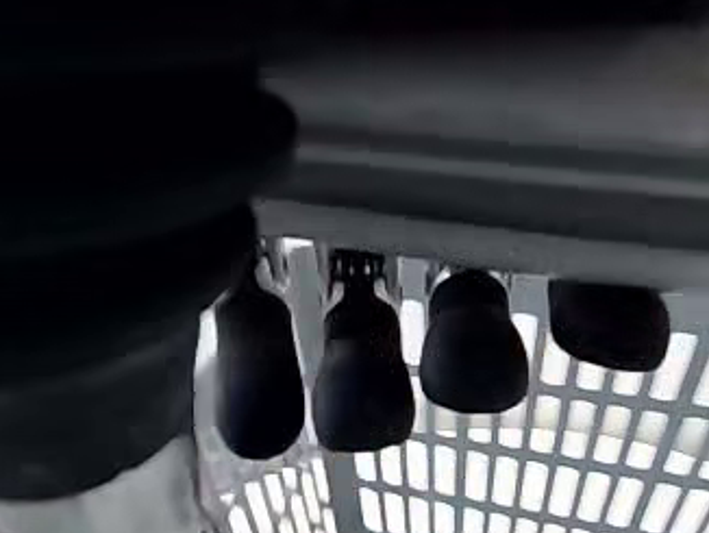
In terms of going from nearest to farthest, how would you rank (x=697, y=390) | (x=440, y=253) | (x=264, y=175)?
1. (x=264, y=175)
2. (x=440, y=253)
3. (x=697, y=390)

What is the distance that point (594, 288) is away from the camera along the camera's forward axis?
105mm

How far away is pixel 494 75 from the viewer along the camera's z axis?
75 millimetres

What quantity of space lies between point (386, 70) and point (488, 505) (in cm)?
29.7

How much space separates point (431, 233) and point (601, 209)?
21 millimetres

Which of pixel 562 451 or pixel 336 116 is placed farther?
pixel 562 451

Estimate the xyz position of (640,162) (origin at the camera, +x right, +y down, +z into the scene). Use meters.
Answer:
(0.031, -0.011, 0.074)

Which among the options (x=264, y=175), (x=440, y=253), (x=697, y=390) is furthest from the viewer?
(x=697, y=390)

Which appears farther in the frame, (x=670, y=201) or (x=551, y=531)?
(x=551, y=531)

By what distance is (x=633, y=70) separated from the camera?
0.072m

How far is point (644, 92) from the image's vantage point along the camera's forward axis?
0.236ft

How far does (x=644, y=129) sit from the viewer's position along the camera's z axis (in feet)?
0.237

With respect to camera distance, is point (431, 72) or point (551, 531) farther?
point (551, 531)

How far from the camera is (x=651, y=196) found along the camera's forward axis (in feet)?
0.248

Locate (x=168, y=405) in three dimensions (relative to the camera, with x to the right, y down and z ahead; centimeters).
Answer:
(-2.0, 1.5, 6.8)

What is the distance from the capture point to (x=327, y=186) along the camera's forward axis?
83mm

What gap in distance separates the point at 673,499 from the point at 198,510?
0.274 meters

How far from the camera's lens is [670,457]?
0.279 m

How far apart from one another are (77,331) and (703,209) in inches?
2.64

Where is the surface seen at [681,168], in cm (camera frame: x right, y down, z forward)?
(3.6, -1.0, 7.3)

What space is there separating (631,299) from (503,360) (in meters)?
0.027

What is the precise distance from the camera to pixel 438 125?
0.077 m

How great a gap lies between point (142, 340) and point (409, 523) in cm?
31.9
